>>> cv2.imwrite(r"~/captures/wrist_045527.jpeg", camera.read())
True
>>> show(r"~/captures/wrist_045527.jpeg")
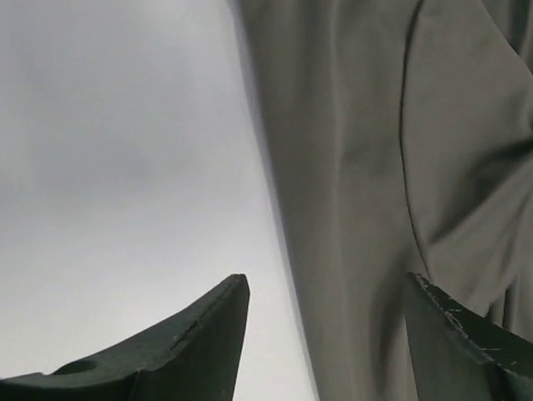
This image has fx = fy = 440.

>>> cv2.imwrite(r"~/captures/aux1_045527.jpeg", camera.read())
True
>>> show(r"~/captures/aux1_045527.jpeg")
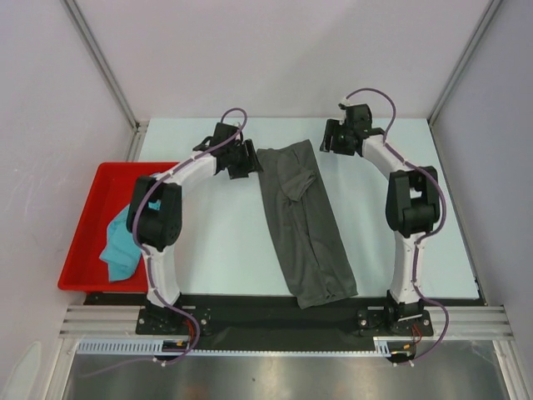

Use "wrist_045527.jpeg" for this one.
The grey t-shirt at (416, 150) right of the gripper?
Yes
